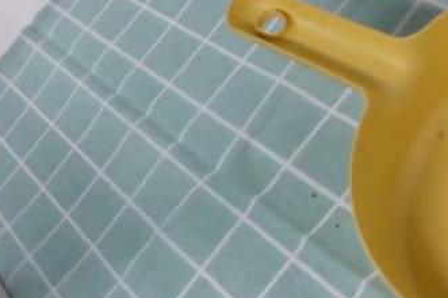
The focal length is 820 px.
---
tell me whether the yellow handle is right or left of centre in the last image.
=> Right.
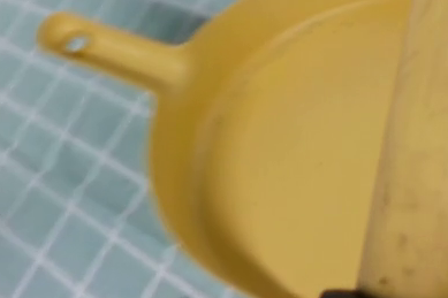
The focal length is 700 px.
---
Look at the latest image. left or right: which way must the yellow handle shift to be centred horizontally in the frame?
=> Right.
